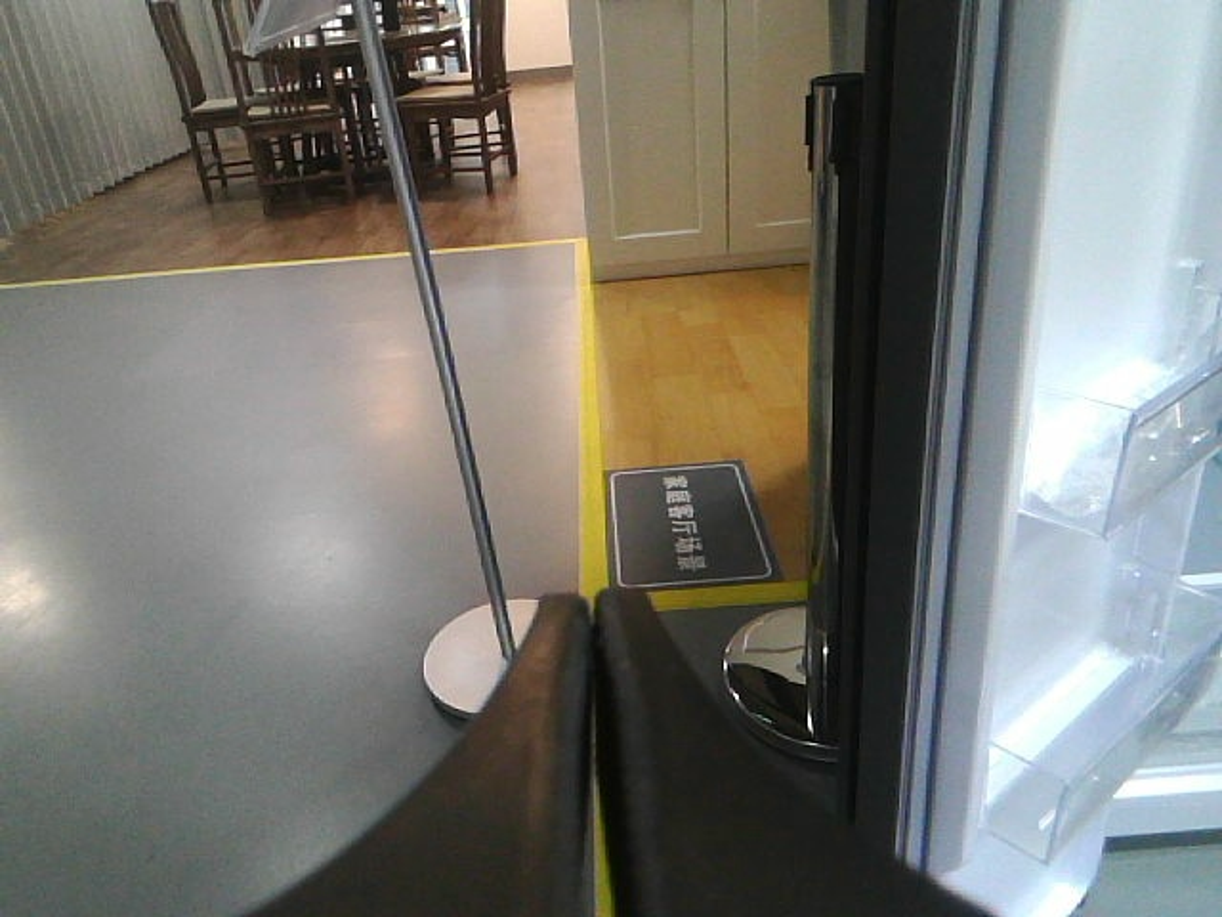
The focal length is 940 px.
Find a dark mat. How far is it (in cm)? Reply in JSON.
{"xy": [688, 520], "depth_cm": 186.1}
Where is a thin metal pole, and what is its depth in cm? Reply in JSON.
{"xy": [447, 383], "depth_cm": 124.7}
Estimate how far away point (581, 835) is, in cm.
7.4
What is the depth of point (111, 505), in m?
2.15
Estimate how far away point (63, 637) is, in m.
1.71
